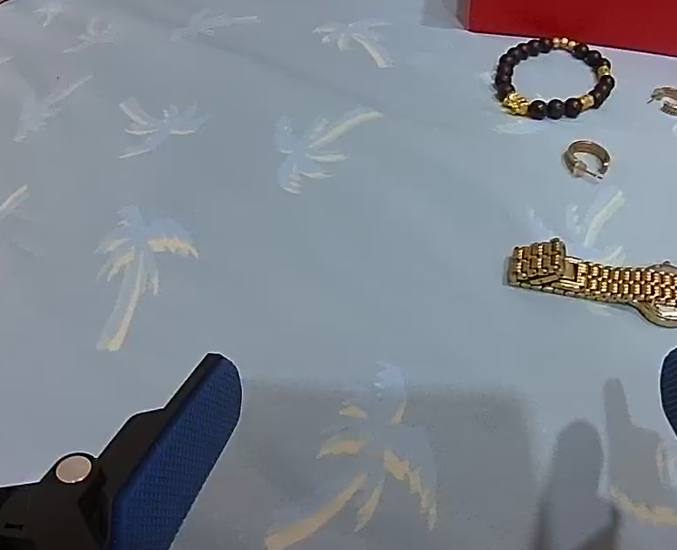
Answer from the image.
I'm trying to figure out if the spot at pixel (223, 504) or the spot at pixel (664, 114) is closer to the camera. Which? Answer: spot at pixel (223, 504)
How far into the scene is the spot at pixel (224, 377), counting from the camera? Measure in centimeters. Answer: 11.6
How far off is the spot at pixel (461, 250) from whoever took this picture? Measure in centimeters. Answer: 16.8
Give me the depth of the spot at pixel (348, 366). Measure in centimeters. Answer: 14.9
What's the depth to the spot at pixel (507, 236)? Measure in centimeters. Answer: 17.0
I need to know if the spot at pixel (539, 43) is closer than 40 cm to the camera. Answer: Yes.
